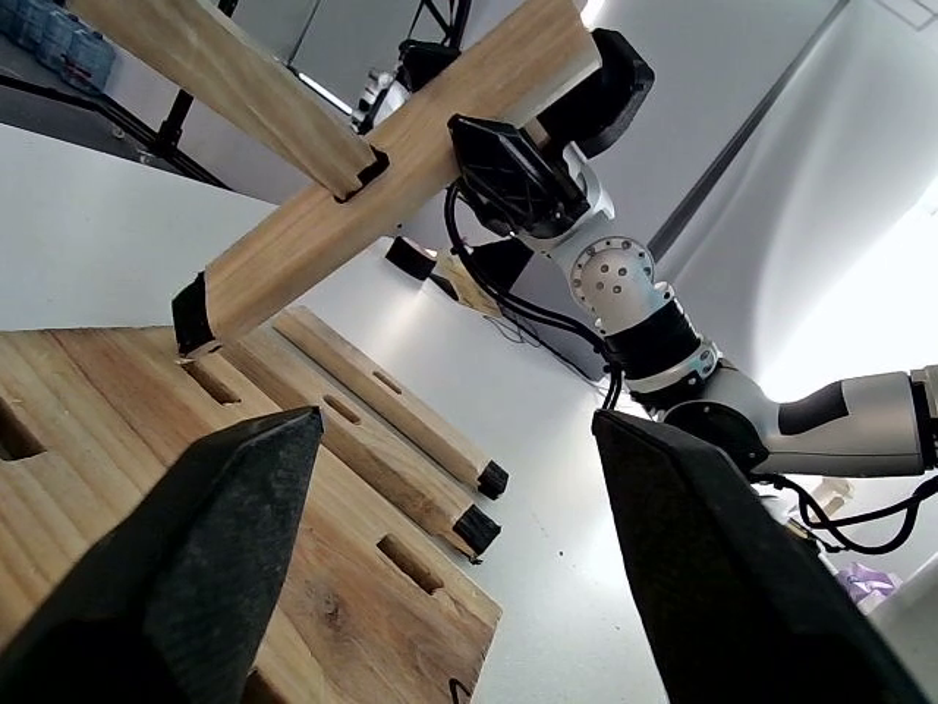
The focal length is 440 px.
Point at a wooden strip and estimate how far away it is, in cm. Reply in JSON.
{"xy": [183, 37], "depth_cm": 14.0}
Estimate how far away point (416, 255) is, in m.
0.88
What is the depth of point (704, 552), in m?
0.06
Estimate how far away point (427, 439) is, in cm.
35.9
